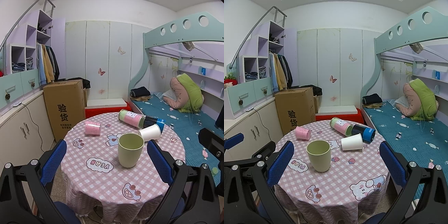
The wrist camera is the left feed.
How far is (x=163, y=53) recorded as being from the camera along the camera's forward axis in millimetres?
1674

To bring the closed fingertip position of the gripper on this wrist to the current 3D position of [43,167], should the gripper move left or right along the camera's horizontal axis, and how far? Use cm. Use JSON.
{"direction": "left", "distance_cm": 4.6}

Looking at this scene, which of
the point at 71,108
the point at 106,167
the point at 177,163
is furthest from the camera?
the point at 71,108

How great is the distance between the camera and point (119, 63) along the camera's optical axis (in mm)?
1694

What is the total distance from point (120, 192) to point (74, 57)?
6.010ft

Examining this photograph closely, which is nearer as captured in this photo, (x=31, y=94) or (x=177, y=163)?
(x=177, y=163)

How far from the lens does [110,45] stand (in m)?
1.533

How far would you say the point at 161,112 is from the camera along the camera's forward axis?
1375 mm

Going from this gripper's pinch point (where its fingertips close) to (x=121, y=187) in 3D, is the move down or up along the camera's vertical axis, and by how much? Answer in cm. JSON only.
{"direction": "down", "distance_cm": 19.1}

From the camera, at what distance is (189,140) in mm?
804

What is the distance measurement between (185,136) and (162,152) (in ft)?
3.485

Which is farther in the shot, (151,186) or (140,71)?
(140,71)

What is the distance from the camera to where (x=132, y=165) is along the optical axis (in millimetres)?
316

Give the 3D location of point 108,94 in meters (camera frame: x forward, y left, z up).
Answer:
(1.910, 0.063, 0.318)

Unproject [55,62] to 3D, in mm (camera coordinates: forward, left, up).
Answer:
(1342, 864, 775)

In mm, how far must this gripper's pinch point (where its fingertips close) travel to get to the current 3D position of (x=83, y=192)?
239

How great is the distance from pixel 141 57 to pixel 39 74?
5.490 feet

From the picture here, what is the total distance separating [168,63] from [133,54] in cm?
78.8

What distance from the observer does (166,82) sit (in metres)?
1.955

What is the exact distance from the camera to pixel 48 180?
0.196 feet

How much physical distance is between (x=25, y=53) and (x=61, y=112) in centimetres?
83.2

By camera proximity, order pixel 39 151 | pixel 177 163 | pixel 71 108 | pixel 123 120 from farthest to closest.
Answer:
pixel 71 108 > pixel 39 151 > pixel 123 120 > pixel 177 163

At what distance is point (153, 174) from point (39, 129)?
111.3 cm

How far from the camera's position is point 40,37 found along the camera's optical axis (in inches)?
40.77

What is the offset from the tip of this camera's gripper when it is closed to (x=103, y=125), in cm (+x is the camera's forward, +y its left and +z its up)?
(44.0, 4.2, -4.1)

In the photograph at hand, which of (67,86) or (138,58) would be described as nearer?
(67,86)

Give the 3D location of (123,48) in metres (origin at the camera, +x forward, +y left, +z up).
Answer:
(1.583, -0.206, 1.100)
